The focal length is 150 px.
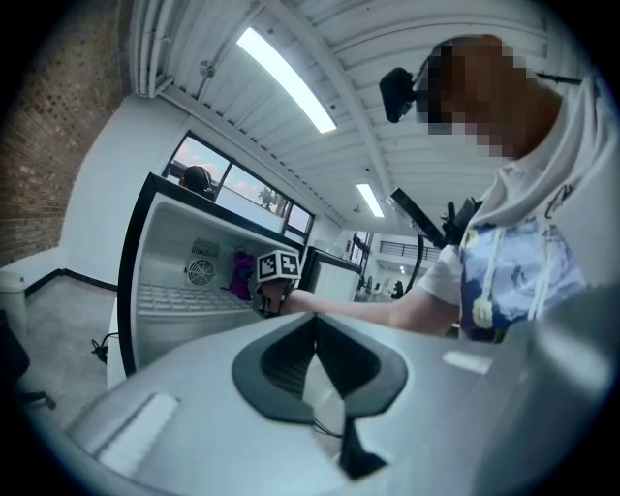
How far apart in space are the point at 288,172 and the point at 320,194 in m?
0.988

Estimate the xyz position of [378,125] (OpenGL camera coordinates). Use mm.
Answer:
(738, 1318, -1294)

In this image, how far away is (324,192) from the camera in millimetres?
3309

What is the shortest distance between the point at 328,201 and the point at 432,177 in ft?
7.865

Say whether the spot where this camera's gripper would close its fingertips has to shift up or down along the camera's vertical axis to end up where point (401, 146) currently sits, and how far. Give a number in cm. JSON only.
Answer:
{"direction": "up", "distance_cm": 124.7}

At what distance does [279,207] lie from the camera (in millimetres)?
3249

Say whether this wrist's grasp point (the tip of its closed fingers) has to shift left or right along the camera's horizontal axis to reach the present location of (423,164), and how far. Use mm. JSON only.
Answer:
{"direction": "right", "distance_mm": 1496}

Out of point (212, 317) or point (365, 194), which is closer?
point (212, 317)

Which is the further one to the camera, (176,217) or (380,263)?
(380,263)

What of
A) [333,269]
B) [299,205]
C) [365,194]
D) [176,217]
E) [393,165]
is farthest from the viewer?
[299,205]

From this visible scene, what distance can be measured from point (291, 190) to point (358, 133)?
6.518 ft

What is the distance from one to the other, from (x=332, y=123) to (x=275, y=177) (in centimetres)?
192.1

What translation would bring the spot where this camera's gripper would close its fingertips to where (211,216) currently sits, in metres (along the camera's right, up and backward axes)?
(-0.165, 0.094, -0.090)

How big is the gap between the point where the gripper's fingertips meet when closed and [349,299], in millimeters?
577

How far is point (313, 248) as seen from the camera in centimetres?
41.8

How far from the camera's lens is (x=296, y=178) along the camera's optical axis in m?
3.004

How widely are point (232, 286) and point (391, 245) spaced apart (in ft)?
14.287

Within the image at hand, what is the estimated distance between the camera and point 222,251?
411 mm

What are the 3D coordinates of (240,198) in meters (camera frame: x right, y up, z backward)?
(-1.337, 0.834, -2.502)

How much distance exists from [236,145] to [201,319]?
8.669 ft

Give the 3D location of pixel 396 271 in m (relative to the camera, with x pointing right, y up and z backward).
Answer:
(2.403, -0.831, -3.790)

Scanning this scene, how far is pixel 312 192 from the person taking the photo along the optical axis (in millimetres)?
3426

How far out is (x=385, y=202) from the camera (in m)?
2.896

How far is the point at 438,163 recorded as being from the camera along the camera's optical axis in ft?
4.651

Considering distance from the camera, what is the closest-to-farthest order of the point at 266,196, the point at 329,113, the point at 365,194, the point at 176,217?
the point at 176,217 < the point at 329,113 < the point at 365,194 < the point at 266,196

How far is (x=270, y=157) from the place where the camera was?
243.8 centimetres

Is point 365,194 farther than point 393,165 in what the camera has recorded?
Yes
